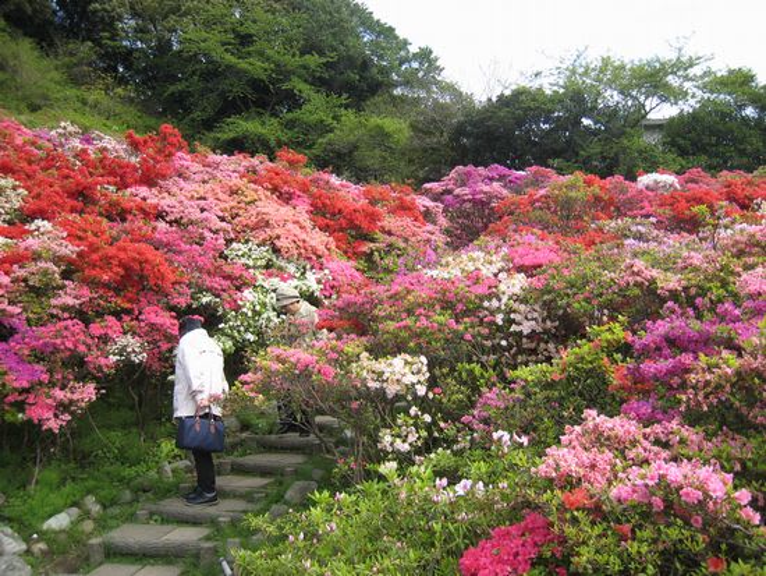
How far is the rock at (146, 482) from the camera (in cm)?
572.7
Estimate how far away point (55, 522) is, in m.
5.102
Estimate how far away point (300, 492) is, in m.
5.094
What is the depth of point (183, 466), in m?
6.031
